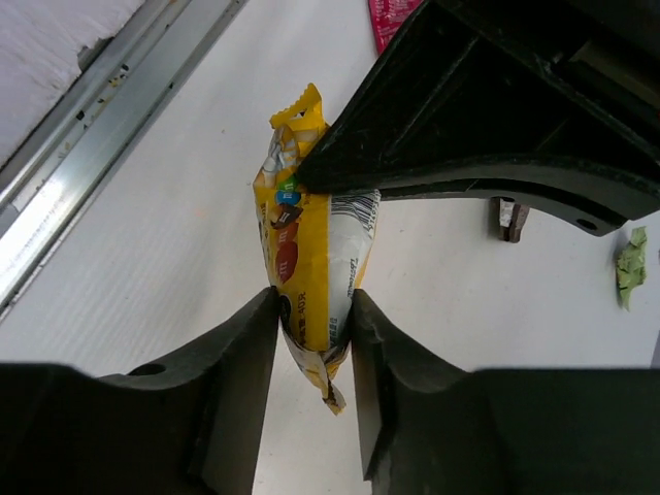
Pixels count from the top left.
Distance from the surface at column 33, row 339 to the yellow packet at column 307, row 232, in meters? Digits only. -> 0.179
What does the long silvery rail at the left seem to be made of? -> It seems to be made of metal.
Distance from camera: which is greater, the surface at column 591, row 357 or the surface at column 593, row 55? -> surface at column 591, row 357
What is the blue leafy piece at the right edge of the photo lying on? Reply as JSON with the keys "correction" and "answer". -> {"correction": "The leafy piece is green, not blue.", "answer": "It is lying on a white surface."}
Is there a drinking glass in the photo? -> No, there is no drinking glass in view.
